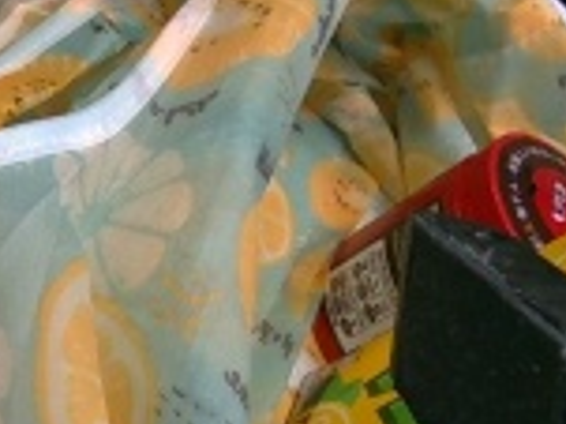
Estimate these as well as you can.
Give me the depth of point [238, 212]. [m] about 0.156 m
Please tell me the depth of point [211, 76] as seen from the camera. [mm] about 178 mm
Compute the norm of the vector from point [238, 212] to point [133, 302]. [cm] about 2.7 cm
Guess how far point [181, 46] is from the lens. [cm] about 18.6 cm
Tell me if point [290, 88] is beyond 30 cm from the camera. no
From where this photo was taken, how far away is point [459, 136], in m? about 0.310 m
